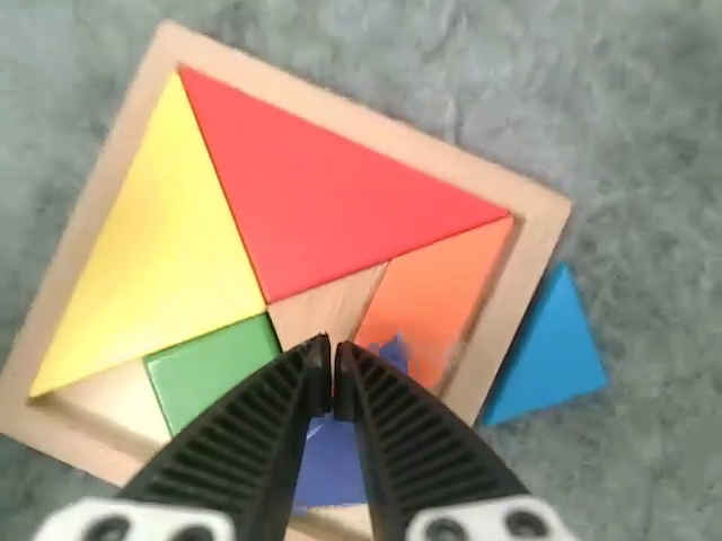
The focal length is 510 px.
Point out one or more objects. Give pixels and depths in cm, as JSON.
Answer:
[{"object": "blue triangle", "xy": [547, 344], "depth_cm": 13.7}, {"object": "green square", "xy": [216, 378], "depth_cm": 13.5}, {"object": "red triangle", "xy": [328, 192], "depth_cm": 13.5}, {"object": "yellow triangle", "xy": [159, 241], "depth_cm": 13.7}, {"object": "square wooden tray", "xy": [542, 241], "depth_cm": 13.6}]

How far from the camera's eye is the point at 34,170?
0.486ft

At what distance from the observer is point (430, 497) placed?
0.080m

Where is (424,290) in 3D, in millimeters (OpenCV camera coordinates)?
(14, 5, 136)

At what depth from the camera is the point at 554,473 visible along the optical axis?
14.5 cm

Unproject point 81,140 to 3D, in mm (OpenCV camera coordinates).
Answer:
(-84, -38, 148)

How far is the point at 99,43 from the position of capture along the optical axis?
148 mm

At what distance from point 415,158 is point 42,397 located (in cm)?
12.2

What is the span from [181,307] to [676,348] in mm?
138

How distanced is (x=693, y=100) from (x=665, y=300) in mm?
57

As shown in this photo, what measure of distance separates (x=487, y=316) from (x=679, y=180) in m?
0.068

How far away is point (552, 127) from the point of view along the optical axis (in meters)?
0.145

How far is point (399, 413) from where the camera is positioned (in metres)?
0.100

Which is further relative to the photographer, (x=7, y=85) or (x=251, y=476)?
(x=7, y=85)

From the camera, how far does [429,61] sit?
146mm

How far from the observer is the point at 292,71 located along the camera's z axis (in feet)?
0.483

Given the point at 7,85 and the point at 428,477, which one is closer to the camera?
the point at 428,477
